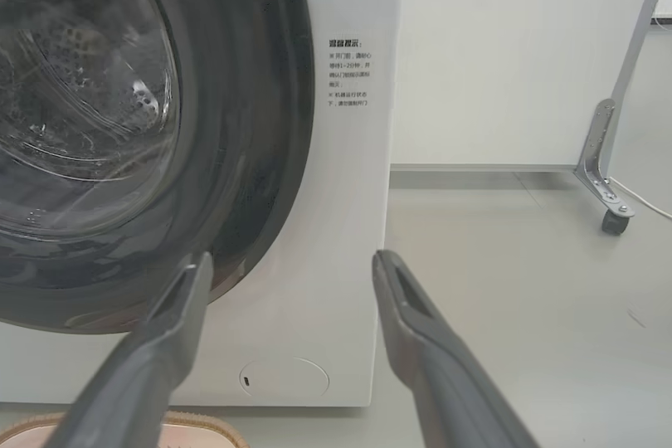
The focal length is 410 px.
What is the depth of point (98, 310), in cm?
40.9
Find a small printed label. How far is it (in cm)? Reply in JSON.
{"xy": [352, 66], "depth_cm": 30.1}
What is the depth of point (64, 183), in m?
0.401
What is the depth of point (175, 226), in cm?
36.8
